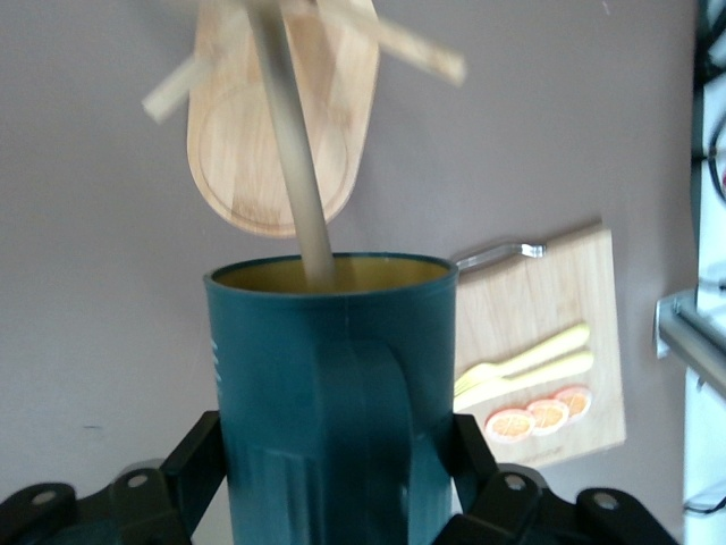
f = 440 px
Q1. Is pixel (89, 80) nearer the camera than pixel (254, 327), or is it the reverse?
A. pixel (254, 327)
B. pixel (89, 80)
A1. A

Q2. What distance is there between pixel (89, 80) and pixel (254, 327)?
A. 0.171m
B. 0.046m
C. 0.329m
D. 0.089m
A2. C

Q3. How far away from the viewer does pixel (539, 120) sit?
A. 0.693m
B. 1.298m
C. 0.370m
A3. C

Q4. If you stretched a string from pixel (539, 120) straight to pixel (190, 250), how long would it be?
A. 0.570m
B. 0.329m
A4. B

Q5. How far would I have to move to get from pixel (446, 393) to pixel (286, 486) in a straight line?
A. 0.104m
B. 0.049m
A5. B

Q6. please estimate depth for pixel (410, 167)
A. 0.542m
B. 0.381m
A6. B

Q7. Which one's further back, pixel (190, 250) or pixel (446, 393)?
A. pixel (446, 393)
B. pixel (190, 250)
A7. B

Q8. In this picture, how far from the camera is pixel (286, 486)?
A. 0.167m
B. 0.109m
A8. B

